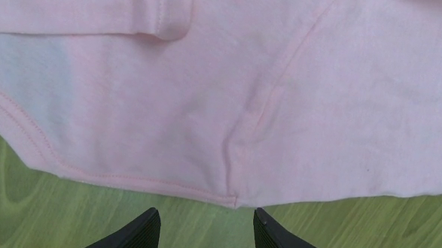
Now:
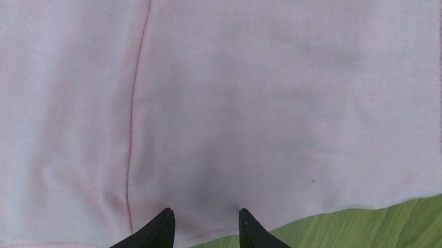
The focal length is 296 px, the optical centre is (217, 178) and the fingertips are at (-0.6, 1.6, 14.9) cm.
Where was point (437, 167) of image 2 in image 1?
out of view
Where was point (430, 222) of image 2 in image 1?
[428, 217]
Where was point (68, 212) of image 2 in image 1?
[189, 155]
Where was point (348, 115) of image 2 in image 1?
[400, 129]
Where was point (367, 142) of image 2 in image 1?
[406, 149]
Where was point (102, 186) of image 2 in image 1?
[230, 139]
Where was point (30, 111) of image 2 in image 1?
[199, 68]
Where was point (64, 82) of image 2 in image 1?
[235, 55]
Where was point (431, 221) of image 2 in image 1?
[429, 216]
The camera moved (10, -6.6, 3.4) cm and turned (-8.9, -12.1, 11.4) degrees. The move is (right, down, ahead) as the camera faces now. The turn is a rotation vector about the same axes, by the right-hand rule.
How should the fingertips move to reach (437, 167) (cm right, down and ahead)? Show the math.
In image 1: out of view, so can't triangulate
Estimated depth ≈ 14.8 cm
Right of the camera ≈ 11.2 cm
Down from the camera ≈ -0.5 cm
Offset = (right, down, depth) - fingertips = (11.2, -0.5, 14.8) - (-0.6, 1.6, 14.9) = (11.8, -2.1, -0.1) cm
Between the fingers? no
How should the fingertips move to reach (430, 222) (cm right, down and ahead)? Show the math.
In image 1: (428, 217)
Lens distortion: small
Corrected for the turn = (428, 217) rotated by (8.9, 12.1, -11.4) degrees = (541, 116)
Parallax in x = 541 - 430 = 111 px
Pixels from centre = 541 - 217 = 324 px
Depth = (focal length × move right - pixels from centre × move ahead) / parallax = (296 × 10 - 324 × 3.4) / 111 = (2960 - 1101.6) / 111 = 1858.4 / 111 = 16.7 cm
Right of the camera ≈ 12.2 cm
Down from the camera ≈ 2.6 cm
Offset = (right, down, depth) - fingertips = (12.2, 2.6, 16.7) - (-0.6, 1.6, 14.9) = (12.8, 1.0, 1.8) cm
Between the fingers? no
